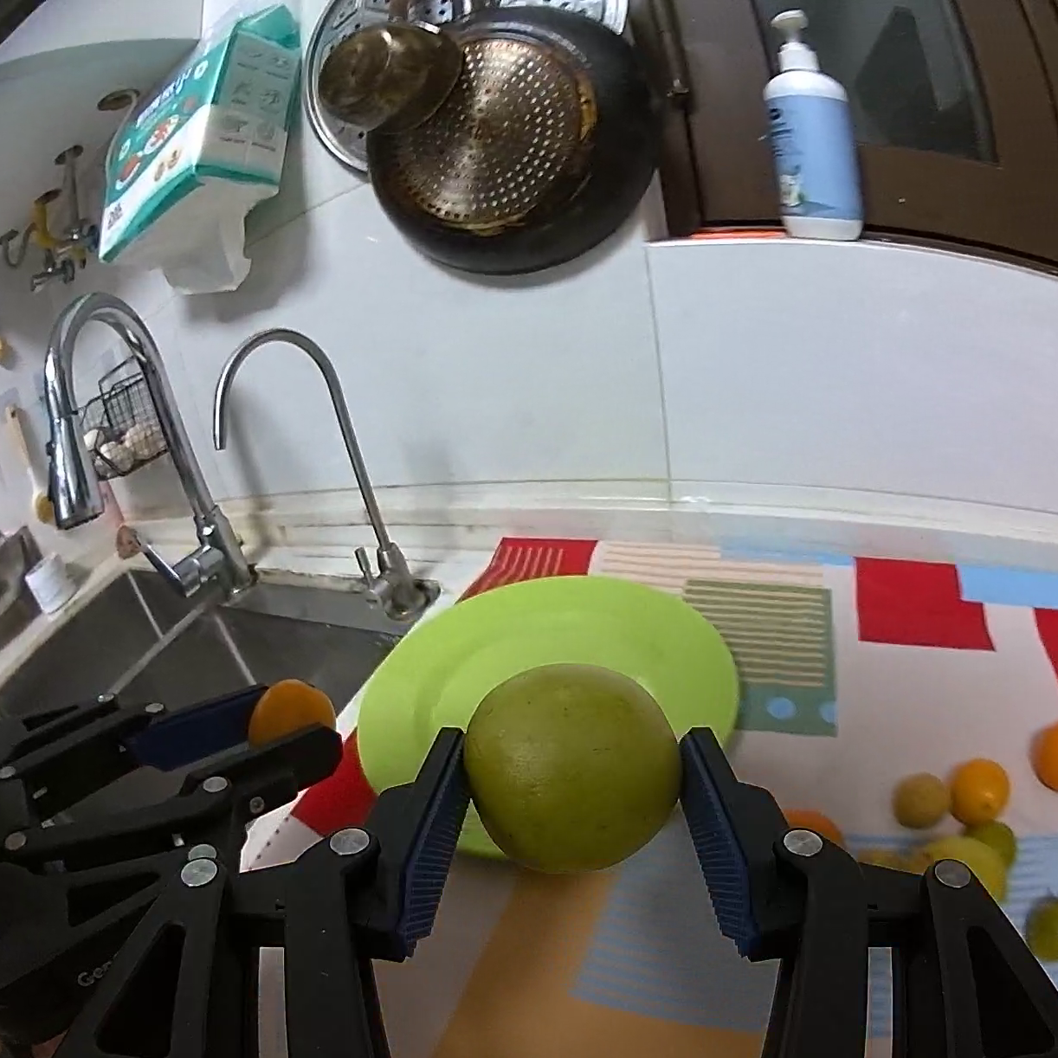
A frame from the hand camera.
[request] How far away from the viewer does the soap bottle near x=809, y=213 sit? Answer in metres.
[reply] 0.266 m
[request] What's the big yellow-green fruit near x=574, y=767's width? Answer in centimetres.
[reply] 4.3 cm
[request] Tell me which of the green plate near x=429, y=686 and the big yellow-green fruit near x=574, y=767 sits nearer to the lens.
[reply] the big yellow-green fruit
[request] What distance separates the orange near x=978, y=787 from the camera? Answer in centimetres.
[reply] 18.2 cm
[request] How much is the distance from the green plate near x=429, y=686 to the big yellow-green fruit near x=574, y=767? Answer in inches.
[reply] 9.8 in
